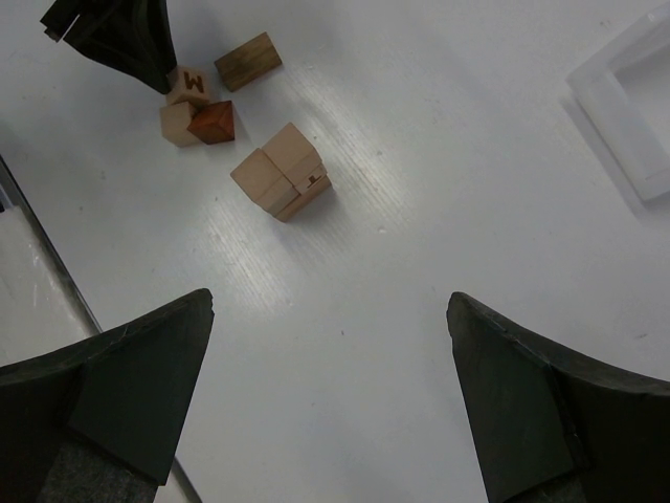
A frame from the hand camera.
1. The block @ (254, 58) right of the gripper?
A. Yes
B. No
B
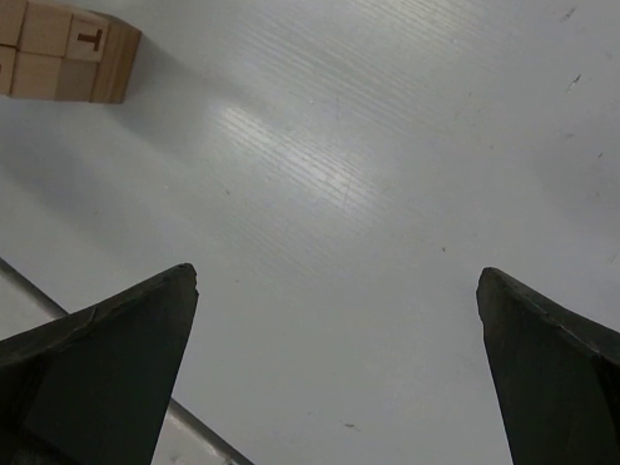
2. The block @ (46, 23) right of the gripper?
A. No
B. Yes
A
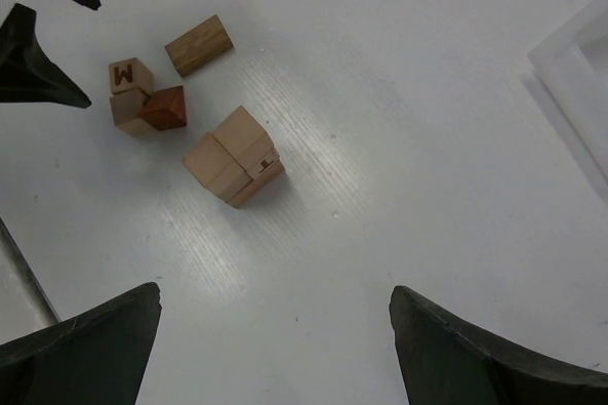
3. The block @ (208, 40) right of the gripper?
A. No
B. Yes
A
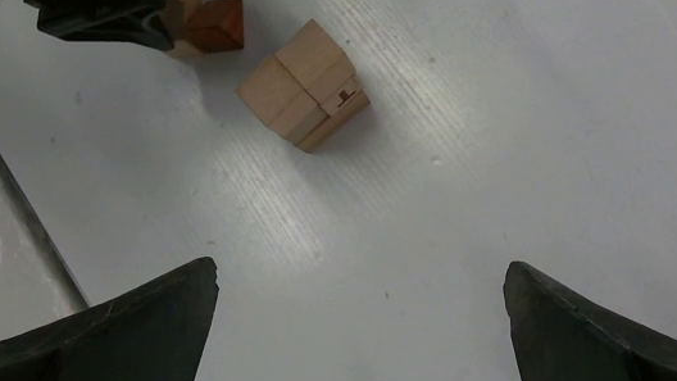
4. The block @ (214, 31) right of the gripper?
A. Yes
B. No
B
